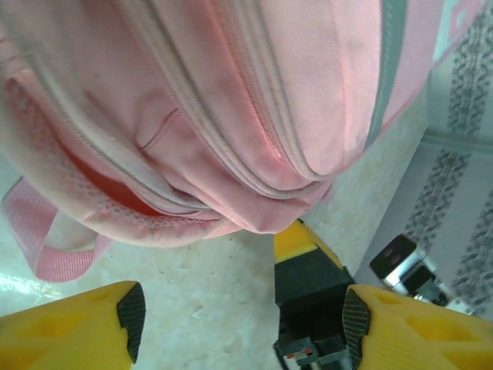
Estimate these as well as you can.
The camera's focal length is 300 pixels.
Is it true that the pink strap at (29, 213) is anywhere but the right half of the image?
1) yes
2) no
1
To put the pink strap at (29, 213) dead centre, is aiming the camera a bit more to the right the correct fix?
1) no
2) yes
1
